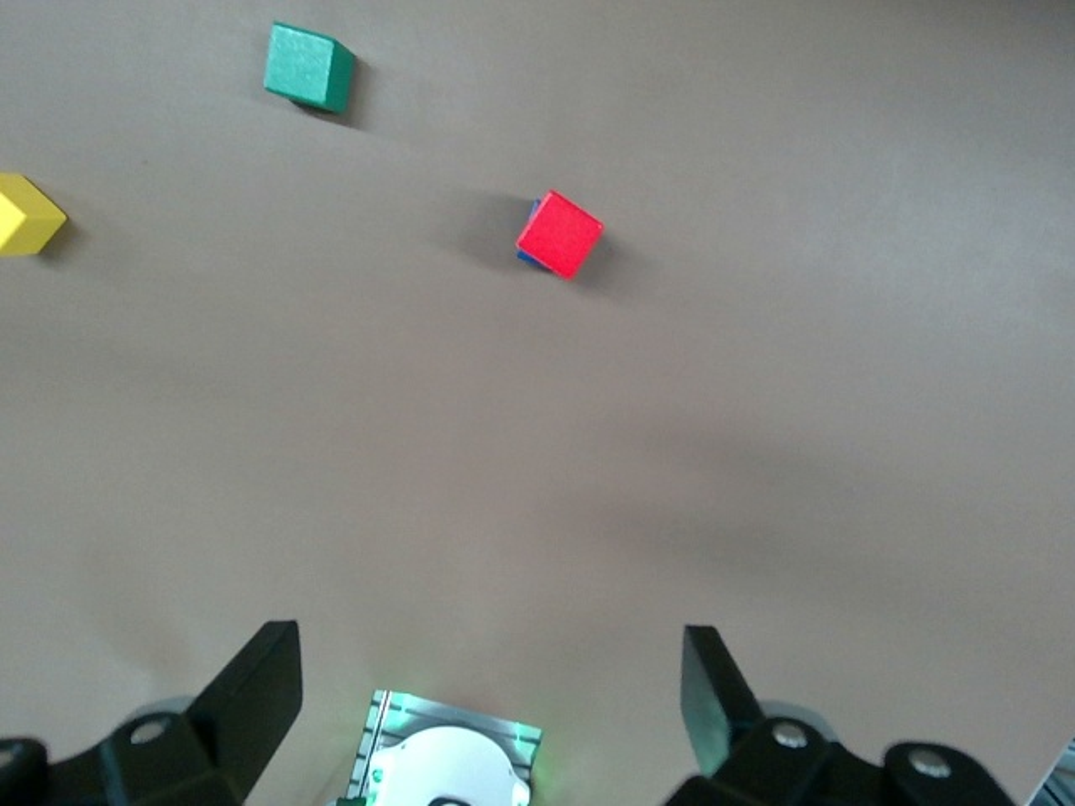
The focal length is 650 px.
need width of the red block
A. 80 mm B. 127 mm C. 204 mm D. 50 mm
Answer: D
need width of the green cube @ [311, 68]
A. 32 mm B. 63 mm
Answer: B
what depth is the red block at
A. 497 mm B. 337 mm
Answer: A
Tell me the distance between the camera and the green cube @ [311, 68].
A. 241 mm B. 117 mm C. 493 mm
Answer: C
